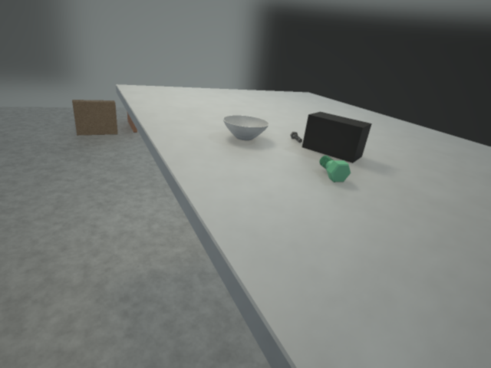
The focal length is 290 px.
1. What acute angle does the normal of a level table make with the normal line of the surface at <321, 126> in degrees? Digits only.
90
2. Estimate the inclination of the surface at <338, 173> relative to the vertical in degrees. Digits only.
1
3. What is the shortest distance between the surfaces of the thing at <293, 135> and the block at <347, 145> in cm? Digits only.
1
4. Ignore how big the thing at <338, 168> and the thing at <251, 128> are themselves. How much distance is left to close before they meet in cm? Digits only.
14
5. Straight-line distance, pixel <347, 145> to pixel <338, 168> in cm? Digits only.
12
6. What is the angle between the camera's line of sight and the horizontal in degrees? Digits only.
25
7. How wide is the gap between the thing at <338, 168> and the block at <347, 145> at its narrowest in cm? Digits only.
7
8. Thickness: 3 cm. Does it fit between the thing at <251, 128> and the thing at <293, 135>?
yes
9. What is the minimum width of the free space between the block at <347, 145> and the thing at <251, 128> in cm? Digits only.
7
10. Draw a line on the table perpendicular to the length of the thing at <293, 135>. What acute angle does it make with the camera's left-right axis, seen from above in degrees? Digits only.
14
